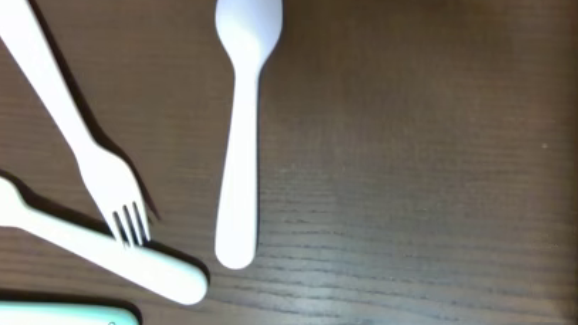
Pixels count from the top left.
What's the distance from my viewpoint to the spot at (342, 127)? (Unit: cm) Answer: Around 24.3 centimetres.
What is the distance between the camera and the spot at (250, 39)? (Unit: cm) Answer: Around 23.9 centimetres.
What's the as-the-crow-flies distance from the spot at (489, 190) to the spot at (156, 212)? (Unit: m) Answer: Around 0.180 metres.
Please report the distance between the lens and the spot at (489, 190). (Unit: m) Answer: Around 0.235 metres.
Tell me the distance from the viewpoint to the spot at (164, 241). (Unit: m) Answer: Around 0.262 metres.
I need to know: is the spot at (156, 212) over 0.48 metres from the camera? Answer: No.
